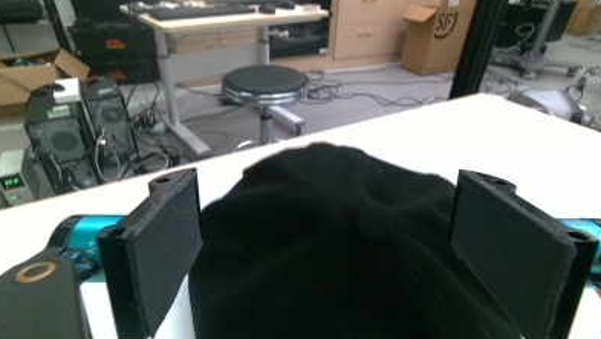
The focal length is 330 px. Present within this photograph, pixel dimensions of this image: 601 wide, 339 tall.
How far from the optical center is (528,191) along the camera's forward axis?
1.322 ft

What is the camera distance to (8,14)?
204.9cm

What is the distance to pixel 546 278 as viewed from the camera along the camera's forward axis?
68mm

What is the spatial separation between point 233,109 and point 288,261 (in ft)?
6.773

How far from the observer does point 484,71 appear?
1.338 meters

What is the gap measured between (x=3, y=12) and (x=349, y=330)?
9.357 feet

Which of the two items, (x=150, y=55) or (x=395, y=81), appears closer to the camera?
(x=150, y=55)

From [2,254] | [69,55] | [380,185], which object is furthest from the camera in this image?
[69,55]

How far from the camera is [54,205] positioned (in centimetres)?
35.5

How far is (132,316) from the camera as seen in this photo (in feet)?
0.221

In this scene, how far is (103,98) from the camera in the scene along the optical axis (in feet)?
4.561

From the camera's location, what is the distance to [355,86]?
2.597 m

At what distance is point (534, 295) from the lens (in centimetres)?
7.1

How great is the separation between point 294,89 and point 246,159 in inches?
28.65

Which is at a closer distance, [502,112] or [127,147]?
[502,112]

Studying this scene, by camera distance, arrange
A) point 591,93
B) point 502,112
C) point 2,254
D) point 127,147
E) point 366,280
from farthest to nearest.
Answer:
point 591,93 → point 127,147 → point 502,112 → point 2,254 → point 366,280

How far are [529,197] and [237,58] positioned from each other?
173.7cm

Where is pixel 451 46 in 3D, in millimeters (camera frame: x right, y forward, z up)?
(1301, 2877, 1060)

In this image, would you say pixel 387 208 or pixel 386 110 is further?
pixel 386 110

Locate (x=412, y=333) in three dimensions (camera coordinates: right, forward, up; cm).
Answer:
(5.8, 17.3, -8.6)

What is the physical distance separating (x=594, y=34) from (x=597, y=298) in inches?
194.31

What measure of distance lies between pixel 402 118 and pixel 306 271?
0.457 metres

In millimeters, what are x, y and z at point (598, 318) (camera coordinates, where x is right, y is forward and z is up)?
(233, 262, -117)
